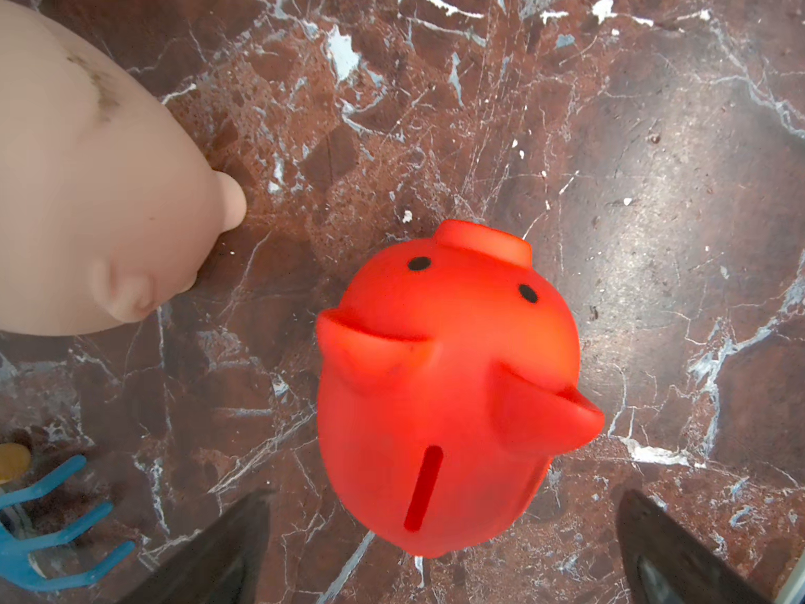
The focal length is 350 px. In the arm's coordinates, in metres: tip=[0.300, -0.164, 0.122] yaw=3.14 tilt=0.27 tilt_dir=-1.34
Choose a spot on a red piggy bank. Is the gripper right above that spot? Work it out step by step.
Red piggy bank: pixel (446, 389)
Where the gripper would land: (454, 361)
Offset right in the picture ~ 0.000 m
Offset up in the picture ~ 0.026 m, ignoring height (the point only appears below the landing spot because of the viewpoint)
Picture right, in the arm's axes = (cos(yaw), sin(yaw)) = (cos(3.14), sin(3.14)) = (-1.000, 0.002)
Picture up, in the arm's axes = (-sin(yaw), cos(yaw)) = (-0.002, -1.000)
Move = offset right * picture right + offset up * picture up = 0.000 * (-1.000, 0.002) + 0.026 * (-0.002, -1.000) = (0.000, -0.026) m
Target = tip + move = (0.300, -0.164) + (0.000, -0.026) = (0.300, -0.190) m
Length of the move = sqrt(0.000**2 + (-0.026)**2) = 0.026 m
Lined up (within 0.02 m)? 0.026 >= 0.02, so no
